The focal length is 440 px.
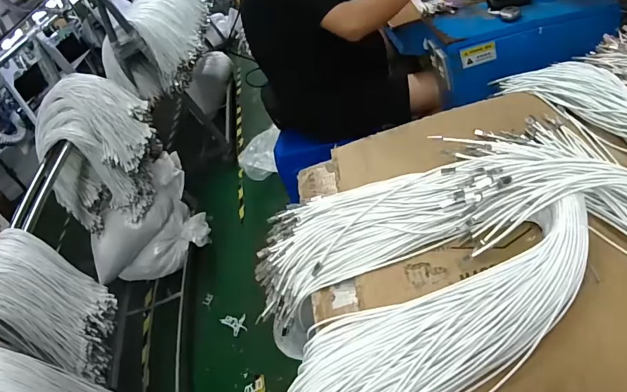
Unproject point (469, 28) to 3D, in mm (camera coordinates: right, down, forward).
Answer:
(345, -403, 917)

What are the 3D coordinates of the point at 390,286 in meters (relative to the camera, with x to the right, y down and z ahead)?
(0.098, 0.116, 0.545)

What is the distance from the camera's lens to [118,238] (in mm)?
1783

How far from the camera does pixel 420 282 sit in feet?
1.74

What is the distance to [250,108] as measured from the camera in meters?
3.64

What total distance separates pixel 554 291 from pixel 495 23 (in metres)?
0.73

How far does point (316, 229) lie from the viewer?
24.67 inches

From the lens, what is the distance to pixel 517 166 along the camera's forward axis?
1.525 ft

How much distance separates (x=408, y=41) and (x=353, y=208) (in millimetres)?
740

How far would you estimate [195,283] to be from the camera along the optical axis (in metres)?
2.04

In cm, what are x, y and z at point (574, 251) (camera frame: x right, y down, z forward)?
(27.7, 5.3, 40.2)

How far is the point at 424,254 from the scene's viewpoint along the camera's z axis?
21.84 inches

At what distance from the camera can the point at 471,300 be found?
0.42 m

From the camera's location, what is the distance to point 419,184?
0.59 metres
